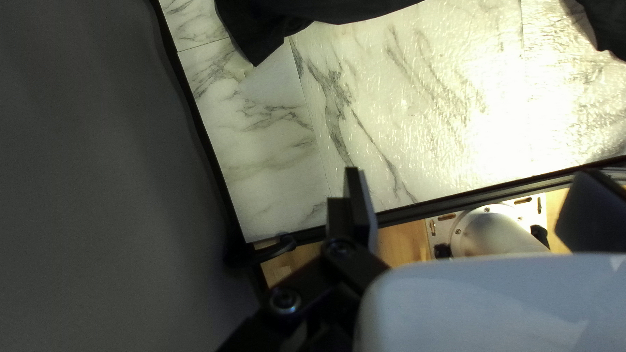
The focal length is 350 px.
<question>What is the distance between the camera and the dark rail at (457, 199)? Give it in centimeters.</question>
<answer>57.1 cm</answer>
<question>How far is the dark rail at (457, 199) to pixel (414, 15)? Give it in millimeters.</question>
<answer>281 mm</answer>
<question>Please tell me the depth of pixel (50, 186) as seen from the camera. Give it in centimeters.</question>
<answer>28.8 cm</answer>
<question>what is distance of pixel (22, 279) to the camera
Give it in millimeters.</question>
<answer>253 mm</answer>
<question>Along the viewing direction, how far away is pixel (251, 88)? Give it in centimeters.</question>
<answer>51.0 cm</answer>
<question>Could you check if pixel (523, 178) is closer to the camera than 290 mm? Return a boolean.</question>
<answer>false</answer>
